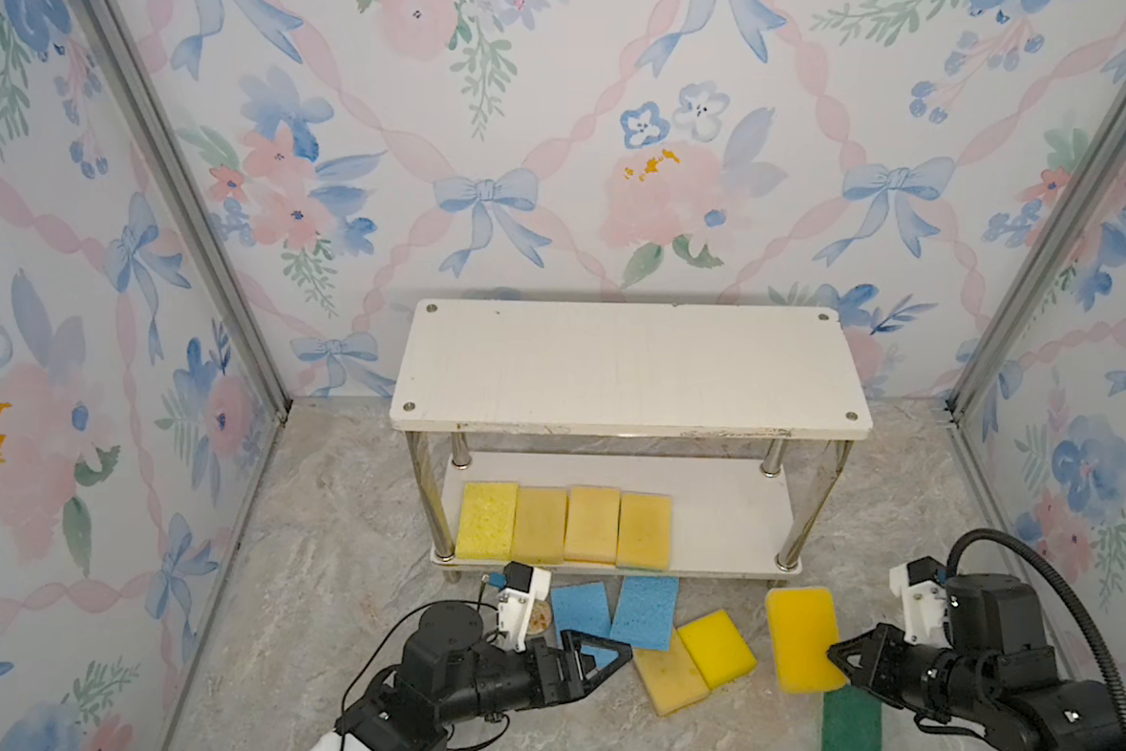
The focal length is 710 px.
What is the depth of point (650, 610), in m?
0.948
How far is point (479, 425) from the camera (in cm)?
73.4
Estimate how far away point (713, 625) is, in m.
0.949
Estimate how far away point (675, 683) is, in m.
0.899
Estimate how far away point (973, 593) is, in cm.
58.3
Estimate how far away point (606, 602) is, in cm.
97.5
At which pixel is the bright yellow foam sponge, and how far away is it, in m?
(714, 643), 0.933 m
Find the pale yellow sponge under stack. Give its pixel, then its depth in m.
(673, 680), 0.901 m
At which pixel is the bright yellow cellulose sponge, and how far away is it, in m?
(488, 517), 0.986 m
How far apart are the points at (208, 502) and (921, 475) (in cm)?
110.1
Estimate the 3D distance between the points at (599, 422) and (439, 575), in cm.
39.9
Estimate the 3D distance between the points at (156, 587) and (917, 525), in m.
1.066
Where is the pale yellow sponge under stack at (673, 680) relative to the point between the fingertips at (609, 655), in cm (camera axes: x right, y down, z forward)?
8.7, 6.7, 14.3
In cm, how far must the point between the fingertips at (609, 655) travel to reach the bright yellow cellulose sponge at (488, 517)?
30.8
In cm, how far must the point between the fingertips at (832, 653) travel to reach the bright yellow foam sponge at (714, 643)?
19.3
